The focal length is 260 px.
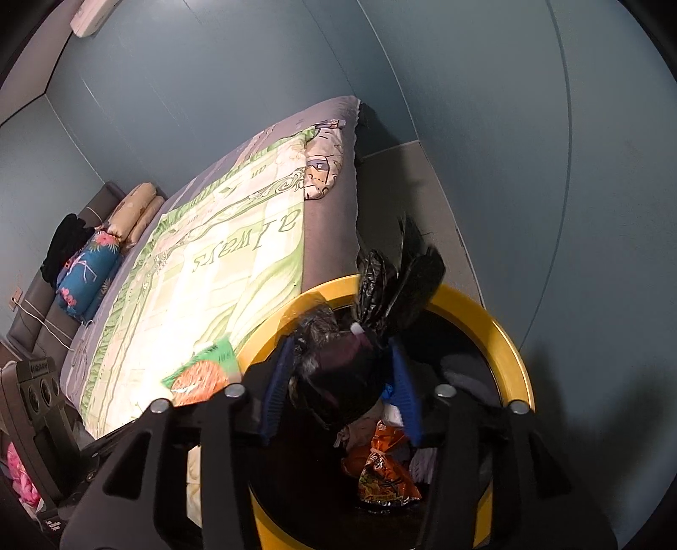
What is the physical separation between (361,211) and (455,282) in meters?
0.61

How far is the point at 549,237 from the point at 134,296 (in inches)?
46.53

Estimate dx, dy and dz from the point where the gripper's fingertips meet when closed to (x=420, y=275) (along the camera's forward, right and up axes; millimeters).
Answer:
(3, 41, 36)

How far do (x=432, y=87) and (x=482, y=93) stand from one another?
0.35 meters

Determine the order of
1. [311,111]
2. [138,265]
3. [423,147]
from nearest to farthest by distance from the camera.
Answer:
[138,265] → [311,111] → [423,147]

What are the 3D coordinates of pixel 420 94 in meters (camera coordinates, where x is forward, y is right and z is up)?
(0.702, 0.275, 0.613)

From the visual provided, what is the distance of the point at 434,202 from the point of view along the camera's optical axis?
3.489ft

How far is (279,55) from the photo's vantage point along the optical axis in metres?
1.09

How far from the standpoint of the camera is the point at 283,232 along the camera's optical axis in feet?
1.64

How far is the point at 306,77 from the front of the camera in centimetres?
121.0

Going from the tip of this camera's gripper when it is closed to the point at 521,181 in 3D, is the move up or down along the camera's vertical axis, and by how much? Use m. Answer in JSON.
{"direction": "up", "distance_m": 0.145}

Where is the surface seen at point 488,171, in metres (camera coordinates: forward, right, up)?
(0.353, 0.245, 0.169)

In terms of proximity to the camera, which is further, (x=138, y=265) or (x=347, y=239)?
(x=138, y=265)

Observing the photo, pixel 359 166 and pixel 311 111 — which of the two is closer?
pixel 311 111

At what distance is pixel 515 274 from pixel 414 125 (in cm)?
137.9

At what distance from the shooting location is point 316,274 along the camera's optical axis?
1.427 ft

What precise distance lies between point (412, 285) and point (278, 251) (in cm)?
37.2

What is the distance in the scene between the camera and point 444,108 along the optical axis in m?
0.48

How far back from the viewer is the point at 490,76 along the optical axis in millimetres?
188

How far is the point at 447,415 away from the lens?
65 millimetres

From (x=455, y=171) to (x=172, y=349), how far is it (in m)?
0.84

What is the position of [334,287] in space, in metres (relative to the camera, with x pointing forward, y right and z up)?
(0.251, -0.005, -0.012)

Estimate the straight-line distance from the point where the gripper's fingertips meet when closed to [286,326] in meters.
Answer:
0.14

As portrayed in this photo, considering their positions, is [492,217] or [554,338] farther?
[492,217]

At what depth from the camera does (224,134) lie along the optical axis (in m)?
1.50

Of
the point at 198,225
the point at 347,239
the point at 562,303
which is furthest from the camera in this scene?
the point at 198,225

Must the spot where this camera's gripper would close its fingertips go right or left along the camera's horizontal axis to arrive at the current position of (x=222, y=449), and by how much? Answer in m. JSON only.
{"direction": "left", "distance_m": 0.032}
